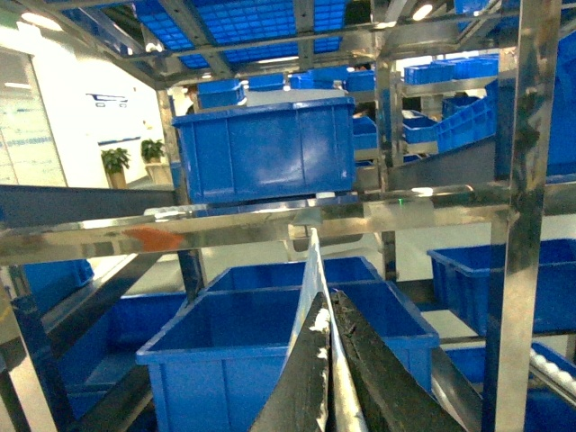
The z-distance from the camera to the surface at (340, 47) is 0.956 metres.
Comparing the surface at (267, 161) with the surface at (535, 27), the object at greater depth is the surface at (267, 161).
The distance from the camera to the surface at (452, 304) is 1.039 metres.
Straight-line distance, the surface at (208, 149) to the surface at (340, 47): 0.507 metres.
